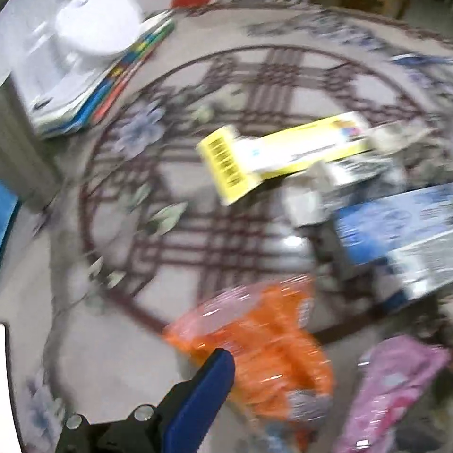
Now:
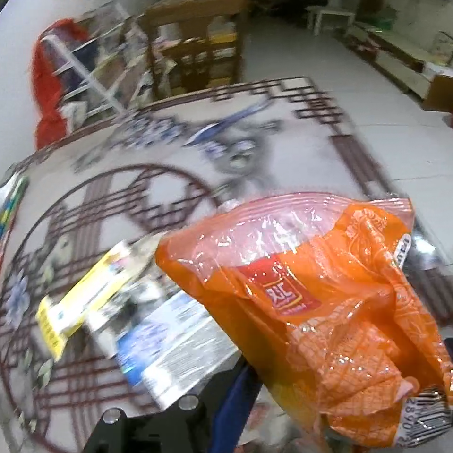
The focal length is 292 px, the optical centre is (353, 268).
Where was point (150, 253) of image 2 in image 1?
[416, 139]
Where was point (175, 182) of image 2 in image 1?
[384, 88]
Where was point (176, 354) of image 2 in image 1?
[430, 247]
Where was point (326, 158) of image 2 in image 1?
out of view
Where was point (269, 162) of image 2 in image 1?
out of view
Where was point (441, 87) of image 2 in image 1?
out of view
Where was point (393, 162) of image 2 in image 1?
out of view
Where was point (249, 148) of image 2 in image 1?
out of view
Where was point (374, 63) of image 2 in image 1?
out of view
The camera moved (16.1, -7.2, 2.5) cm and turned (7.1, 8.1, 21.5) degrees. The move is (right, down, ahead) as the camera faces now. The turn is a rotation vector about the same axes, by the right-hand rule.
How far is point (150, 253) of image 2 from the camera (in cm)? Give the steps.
Match in image 1: (416, 139)
Lens distortion: too large to triangulate
Estimated depth ≈ 21.3 cm
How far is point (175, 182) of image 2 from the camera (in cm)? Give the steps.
Match in image 1: (384, 88)
Lens distortion: too large to triangulate
Estimated depth ≈ 34.6 cm
